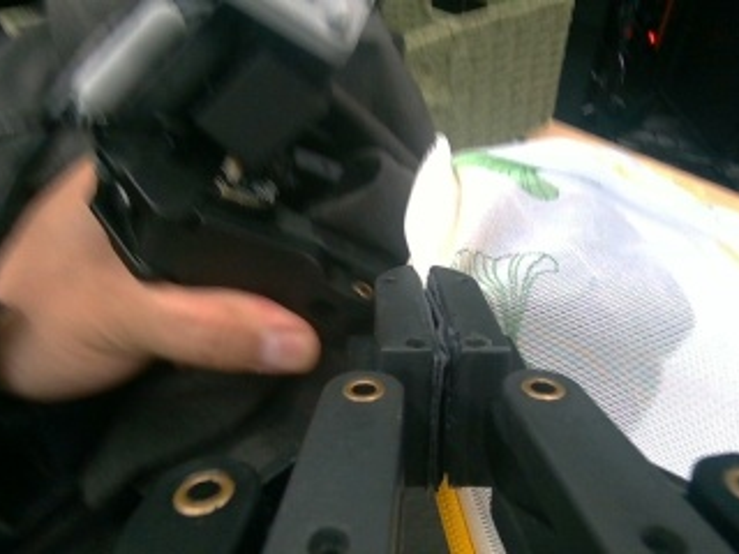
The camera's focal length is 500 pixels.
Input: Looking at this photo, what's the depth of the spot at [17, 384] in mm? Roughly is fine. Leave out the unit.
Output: 149
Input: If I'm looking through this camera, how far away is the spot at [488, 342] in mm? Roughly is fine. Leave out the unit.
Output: 80
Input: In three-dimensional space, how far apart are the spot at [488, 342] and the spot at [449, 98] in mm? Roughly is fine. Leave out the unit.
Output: 331
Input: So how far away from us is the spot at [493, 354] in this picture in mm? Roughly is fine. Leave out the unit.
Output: 78
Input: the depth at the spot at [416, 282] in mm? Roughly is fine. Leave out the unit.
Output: 107
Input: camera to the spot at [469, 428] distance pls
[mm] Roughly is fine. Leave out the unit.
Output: 80
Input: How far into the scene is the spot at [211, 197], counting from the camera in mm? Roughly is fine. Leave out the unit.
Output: 127
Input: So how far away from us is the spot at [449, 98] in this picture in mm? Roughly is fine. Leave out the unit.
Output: 375
